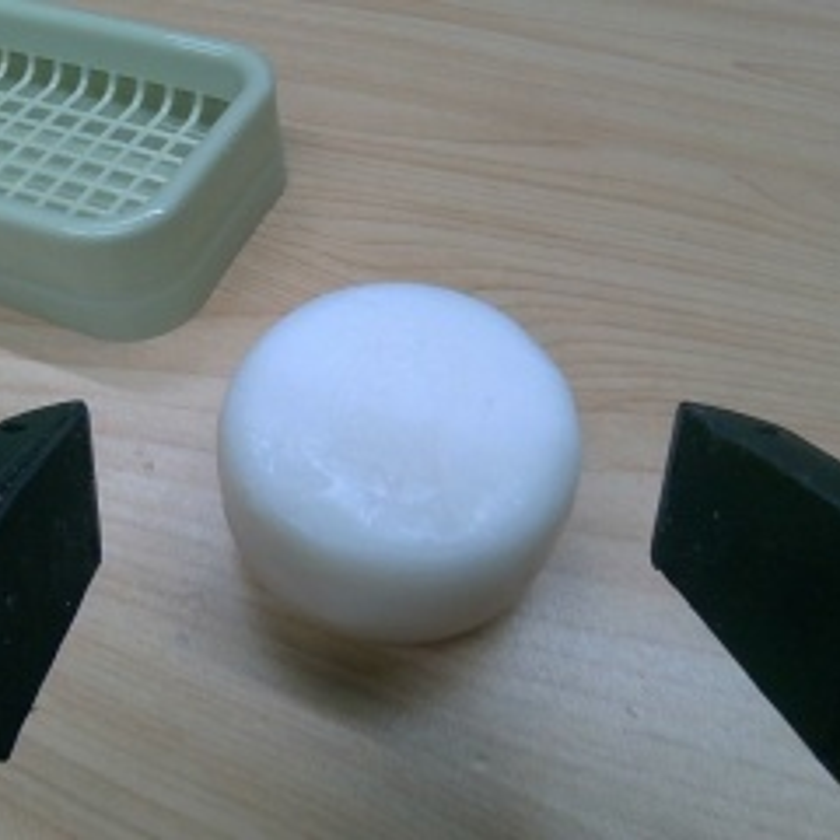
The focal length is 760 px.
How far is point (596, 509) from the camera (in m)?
0.161
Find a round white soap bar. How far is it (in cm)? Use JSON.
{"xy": [400, 456], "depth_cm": 12.7}
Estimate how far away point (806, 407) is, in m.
0.175
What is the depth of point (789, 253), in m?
0.203
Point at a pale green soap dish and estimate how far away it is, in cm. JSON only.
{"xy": [36, 162], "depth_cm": 20.9}
